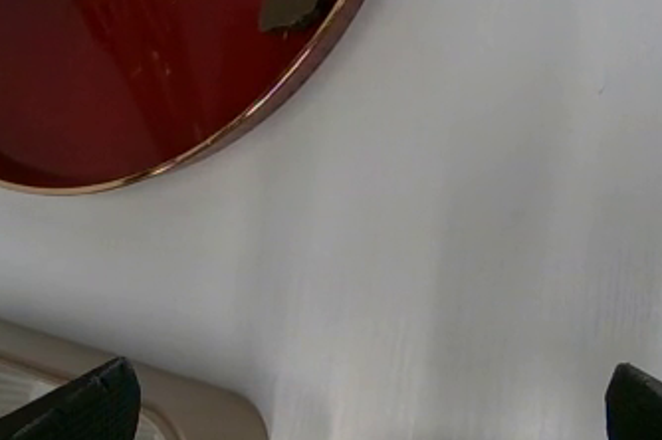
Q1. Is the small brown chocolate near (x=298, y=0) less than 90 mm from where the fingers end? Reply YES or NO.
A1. NO

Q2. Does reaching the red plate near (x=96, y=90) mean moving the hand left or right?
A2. left

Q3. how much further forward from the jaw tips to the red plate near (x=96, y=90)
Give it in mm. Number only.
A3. 209

